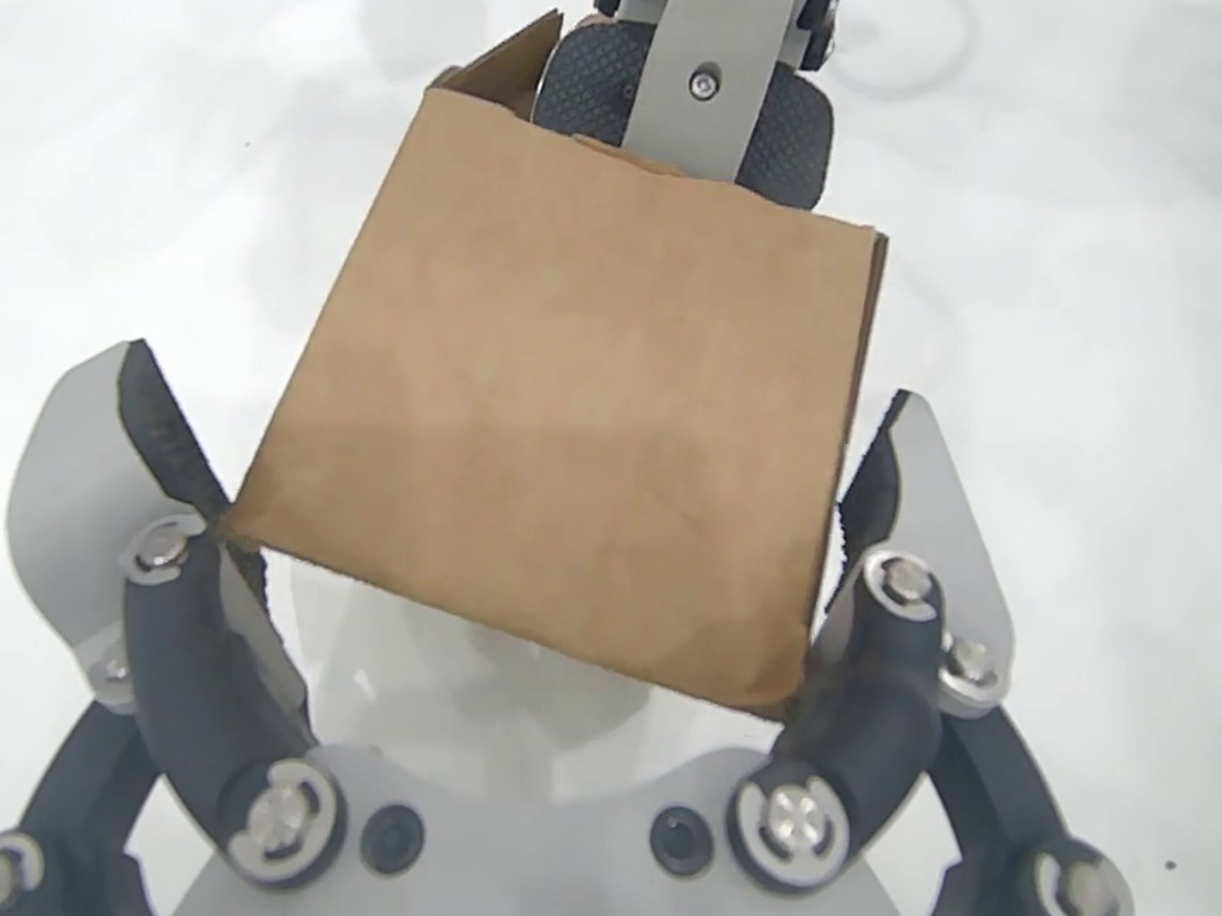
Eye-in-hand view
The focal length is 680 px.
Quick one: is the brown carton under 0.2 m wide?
Yes.
